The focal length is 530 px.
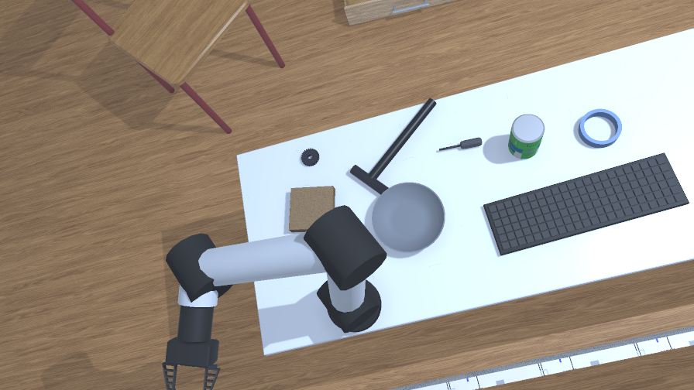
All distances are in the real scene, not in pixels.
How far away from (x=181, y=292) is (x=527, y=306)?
1.281m

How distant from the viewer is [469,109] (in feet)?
4.601

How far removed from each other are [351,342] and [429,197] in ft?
2.786

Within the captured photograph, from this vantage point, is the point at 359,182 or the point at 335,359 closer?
the point at 359,182

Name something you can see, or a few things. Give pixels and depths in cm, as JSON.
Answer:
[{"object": "can", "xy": [526, 136], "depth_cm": 123.5}, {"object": "screwdriver", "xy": [466, 144], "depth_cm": 135.3}, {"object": "gear", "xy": [308, 154], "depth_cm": 144.7}]

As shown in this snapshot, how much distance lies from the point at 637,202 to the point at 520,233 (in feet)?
0.892

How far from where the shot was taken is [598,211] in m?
1.241

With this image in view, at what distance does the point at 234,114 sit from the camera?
7.771 ft

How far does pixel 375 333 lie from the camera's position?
1955mm

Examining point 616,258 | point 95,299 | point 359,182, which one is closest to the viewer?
point 616,258

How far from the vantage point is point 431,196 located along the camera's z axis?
4.351ft

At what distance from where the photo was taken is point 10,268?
2363 mm

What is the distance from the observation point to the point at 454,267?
1.286 meters

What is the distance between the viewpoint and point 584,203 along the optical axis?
4.110ft

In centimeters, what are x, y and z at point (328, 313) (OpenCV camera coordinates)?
(-4.6, 28.4, 128.3)

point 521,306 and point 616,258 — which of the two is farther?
point 521,306

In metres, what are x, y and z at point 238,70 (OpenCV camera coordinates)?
(-0.496, -0.567, 2.437)

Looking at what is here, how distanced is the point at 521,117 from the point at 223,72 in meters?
1.592
